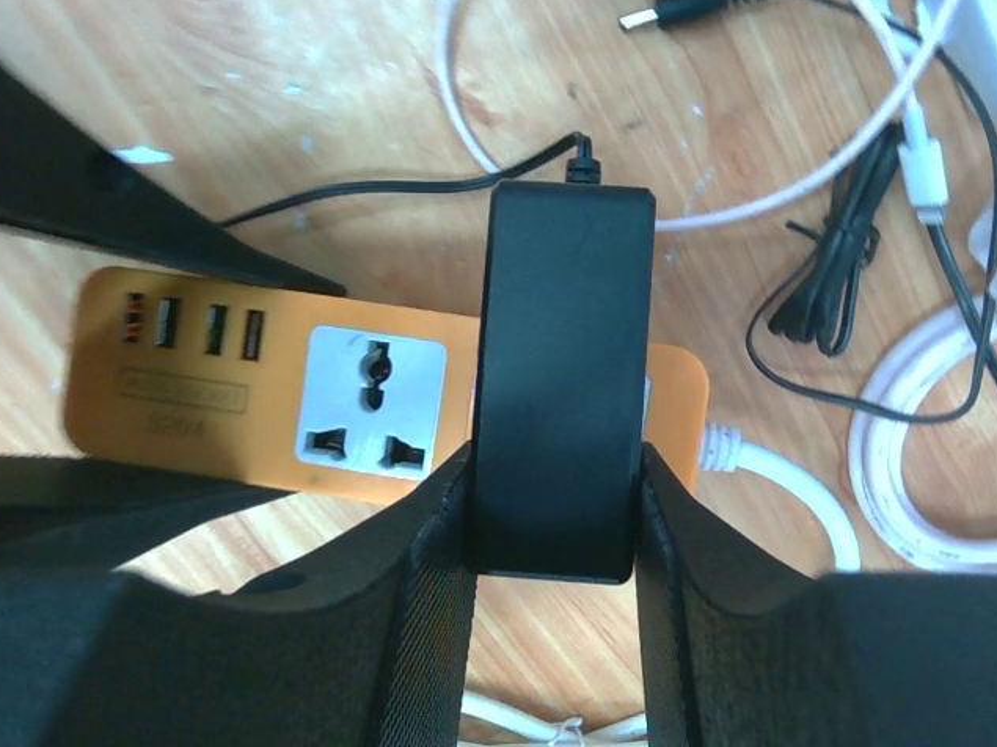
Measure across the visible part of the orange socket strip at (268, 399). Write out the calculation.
Real span ≈ 4.7 cm
Opposite edges: (256, 484), (284, 291)
Apparent span = √((284 - 256)² + (484 - 291)²) = 195 px
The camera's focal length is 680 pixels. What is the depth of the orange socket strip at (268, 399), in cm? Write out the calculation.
Distance from the camera = focal length · real span / apparent span = 680 · 4.7 / 195 = 16.4 cm
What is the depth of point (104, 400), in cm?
16.3
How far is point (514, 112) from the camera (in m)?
0.181
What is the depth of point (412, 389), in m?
0.162
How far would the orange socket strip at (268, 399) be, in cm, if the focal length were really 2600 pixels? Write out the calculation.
Distance from the camera = focal length · real span / apparent span = 2600 · 4.7 / 195 = 62.7 cm
